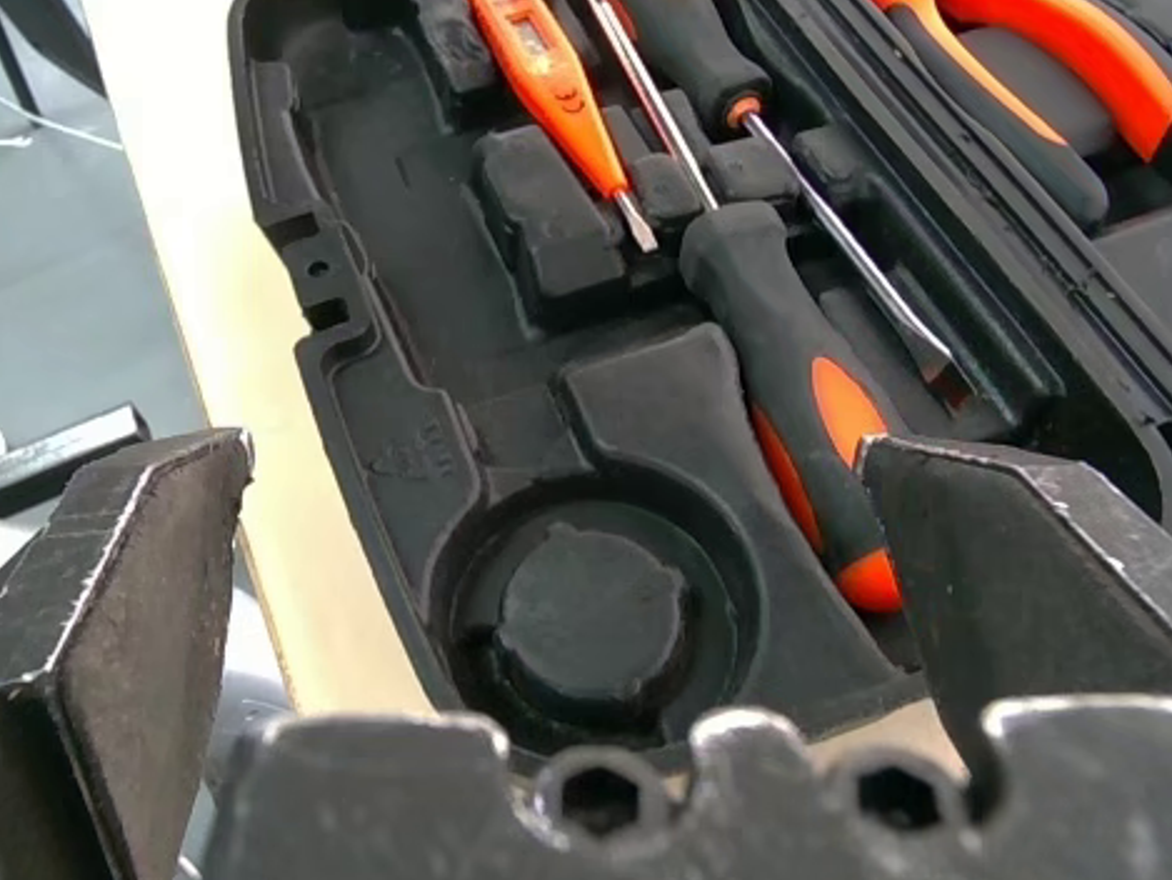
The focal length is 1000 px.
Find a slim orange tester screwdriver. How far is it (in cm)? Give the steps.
Position in the image: (528, 38)
Edges: (534, 115), (588, 84)
Span in pixels = √((588 - 534)² + (115 - 84)²) = 62 px
Physical span ≈ 1.5 cm
Depth = focal length · physical span / span in pixels = 1000 · 1.5 / 62 = 24.2 cm
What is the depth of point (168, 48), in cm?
30.9
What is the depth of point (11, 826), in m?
0.059
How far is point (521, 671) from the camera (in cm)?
17.5
